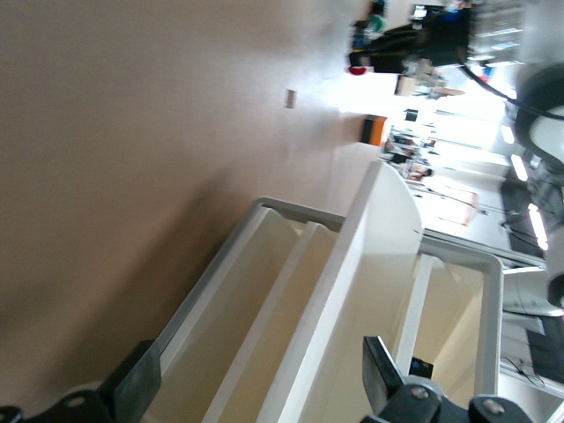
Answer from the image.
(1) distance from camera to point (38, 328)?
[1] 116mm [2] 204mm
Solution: 2
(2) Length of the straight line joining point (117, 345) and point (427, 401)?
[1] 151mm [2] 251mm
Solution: 2
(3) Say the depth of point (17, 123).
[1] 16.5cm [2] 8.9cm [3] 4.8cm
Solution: 1
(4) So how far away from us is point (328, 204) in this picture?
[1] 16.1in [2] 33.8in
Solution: 2
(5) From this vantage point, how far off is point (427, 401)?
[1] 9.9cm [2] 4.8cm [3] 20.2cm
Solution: 1
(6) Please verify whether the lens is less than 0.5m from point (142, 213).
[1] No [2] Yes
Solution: 2
